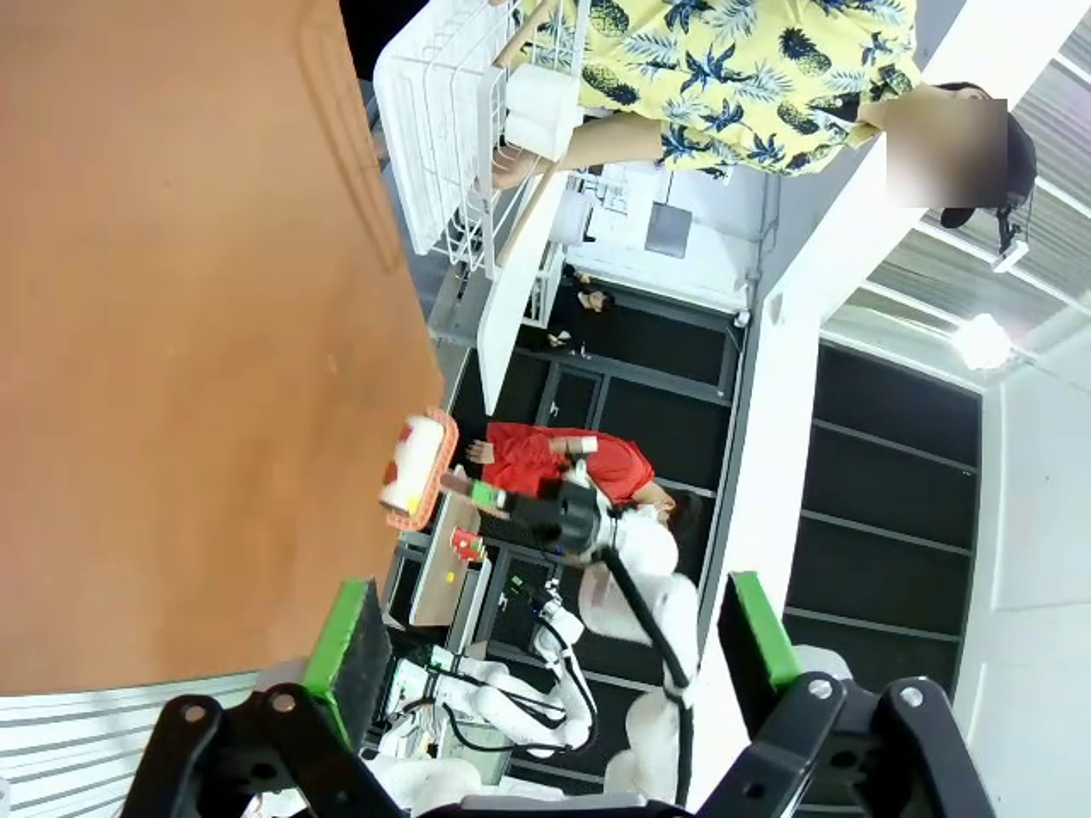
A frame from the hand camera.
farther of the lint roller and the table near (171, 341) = the lint roller
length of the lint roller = 140 mm
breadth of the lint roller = 60 mm
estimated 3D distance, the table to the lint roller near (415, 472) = 320 mm
